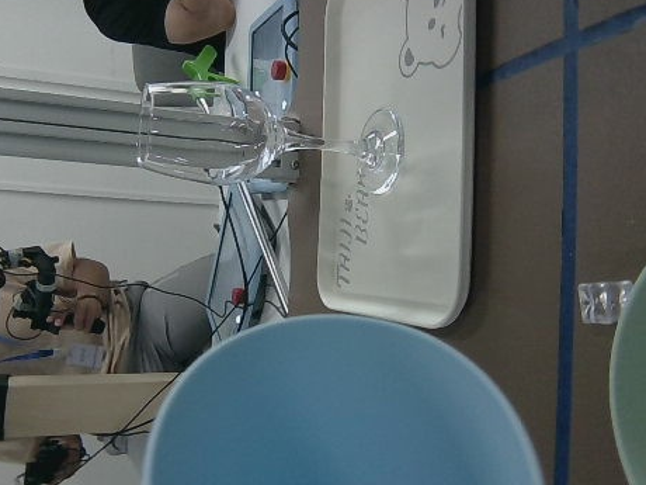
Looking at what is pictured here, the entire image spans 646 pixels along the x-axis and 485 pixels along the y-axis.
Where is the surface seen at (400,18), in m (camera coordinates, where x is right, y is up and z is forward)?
(0.062, 0.179, 0.524)

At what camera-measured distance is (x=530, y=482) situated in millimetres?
151

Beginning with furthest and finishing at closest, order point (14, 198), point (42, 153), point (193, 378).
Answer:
point (14, 198)
point (42, 153)
point (193, 378)

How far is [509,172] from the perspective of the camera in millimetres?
406

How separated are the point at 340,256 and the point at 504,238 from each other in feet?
0.720

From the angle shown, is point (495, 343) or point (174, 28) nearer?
point (495, 343)

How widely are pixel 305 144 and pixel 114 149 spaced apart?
221mm

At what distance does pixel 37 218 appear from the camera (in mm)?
2370

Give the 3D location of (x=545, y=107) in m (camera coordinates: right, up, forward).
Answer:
(0.127, 0.077, 0.379)

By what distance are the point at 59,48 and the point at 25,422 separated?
173.1 cm

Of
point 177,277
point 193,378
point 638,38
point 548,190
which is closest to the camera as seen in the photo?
point 193,378

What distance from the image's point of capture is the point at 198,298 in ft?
4.879

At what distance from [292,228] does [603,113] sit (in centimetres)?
41.3

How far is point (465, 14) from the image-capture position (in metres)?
0.428

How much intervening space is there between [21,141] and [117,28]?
3.126 feet

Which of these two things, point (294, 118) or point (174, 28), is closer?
point (294, 118)

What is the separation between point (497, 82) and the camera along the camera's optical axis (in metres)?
0.418

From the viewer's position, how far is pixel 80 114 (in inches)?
23.84

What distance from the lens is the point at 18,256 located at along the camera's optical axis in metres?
1.243

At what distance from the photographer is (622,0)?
0.333 m

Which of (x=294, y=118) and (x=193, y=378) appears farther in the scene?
(x=294, y=118)

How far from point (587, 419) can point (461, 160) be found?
17.1 centimetres

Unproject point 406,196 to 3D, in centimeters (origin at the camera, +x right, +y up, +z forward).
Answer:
(6.4, 3.6, 50.6)
